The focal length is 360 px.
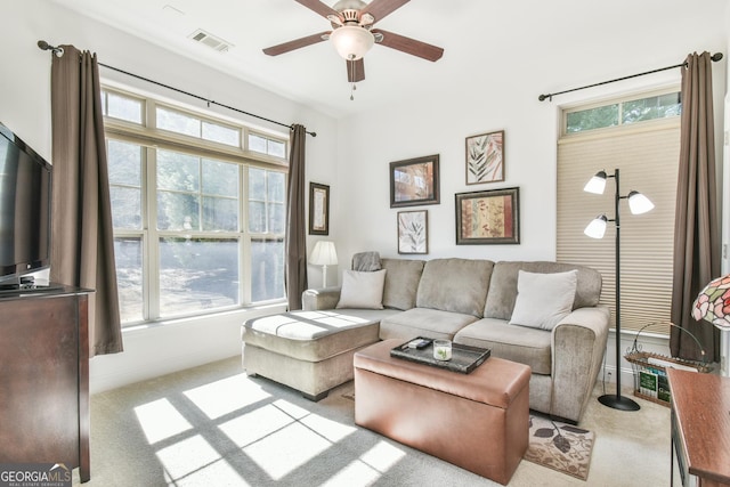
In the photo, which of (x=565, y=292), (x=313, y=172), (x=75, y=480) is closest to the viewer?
(x=75, y=480)

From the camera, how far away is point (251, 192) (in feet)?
12.6

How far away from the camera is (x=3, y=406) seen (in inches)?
56.1

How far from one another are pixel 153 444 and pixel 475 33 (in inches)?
140

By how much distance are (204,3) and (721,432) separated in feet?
11.0

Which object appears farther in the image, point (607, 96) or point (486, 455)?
point (607, 96)

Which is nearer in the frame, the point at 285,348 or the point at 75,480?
the point at 75,480

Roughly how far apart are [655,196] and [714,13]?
1.30 meters

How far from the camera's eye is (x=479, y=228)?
142 inches

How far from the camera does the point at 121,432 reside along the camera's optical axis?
6.95 ft

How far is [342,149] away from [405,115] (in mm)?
974

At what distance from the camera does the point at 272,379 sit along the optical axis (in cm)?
286

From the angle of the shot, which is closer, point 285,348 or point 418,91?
point 285,348

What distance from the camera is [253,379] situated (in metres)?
2.98

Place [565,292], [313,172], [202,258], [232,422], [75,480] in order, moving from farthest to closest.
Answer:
[313,172], [202,258], [565,292], [232,422], [75,480]

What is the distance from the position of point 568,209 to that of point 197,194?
3.39 meters

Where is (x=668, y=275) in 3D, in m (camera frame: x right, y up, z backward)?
(2.31, -0.24, -2.73)

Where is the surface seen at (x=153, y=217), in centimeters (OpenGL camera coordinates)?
(-181, 22, -306)

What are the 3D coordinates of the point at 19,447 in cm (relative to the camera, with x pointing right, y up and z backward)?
(-142, -84, -147)

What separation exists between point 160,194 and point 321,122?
7.03 ft

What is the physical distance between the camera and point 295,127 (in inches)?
159

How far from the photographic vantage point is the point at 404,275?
12.2 ft

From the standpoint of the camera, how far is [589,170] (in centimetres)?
305
